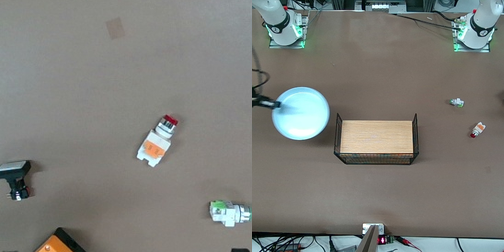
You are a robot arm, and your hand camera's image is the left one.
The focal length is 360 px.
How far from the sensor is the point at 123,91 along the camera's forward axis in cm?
57.7

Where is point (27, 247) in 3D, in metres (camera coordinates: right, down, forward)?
(-0.173, 0.214, 0.638)

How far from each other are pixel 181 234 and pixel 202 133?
0.179 meters

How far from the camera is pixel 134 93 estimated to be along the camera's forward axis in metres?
0.576

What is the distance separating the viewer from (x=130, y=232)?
2.017 feet

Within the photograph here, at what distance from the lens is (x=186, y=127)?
576mm

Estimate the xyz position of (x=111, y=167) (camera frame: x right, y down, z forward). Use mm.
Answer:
(-23, 68, 599)

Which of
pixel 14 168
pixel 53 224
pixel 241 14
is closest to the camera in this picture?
pixel 241 14

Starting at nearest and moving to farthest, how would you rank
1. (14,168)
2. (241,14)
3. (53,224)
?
(241,14), (14,168), (53,224)

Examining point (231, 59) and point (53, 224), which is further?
point (53, 224)

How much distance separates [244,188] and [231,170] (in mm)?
37

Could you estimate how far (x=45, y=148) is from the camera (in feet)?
1.988

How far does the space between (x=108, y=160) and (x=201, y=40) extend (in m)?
0.247

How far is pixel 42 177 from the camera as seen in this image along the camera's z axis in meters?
0.615

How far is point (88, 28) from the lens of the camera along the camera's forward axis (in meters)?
0.567

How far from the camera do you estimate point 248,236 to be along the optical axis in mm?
595

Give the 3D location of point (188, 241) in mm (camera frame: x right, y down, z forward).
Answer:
(107, 198, 607)

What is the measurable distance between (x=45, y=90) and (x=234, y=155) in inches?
12.82

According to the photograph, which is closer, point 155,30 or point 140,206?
point 155,30

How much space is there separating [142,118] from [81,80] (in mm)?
117

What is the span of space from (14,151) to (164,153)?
9.96 inches

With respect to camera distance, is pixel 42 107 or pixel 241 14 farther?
pixel 42 107

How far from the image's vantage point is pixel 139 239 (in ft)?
2.018
